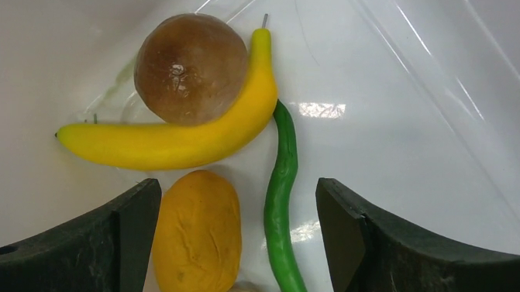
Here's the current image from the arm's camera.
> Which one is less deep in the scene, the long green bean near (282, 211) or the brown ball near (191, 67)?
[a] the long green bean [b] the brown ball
[b] the brown ball
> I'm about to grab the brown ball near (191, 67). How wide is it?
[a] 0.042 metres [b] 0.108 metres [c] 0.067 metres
[c] 0.067 metres
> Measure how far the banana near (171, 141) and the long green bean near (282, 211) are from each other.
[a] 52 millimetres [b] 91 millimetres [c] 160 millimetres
[b] 91 millimetres
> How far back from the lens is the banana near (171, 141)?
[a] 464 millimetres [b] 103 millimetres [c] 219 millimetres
[c] 219 millimetres
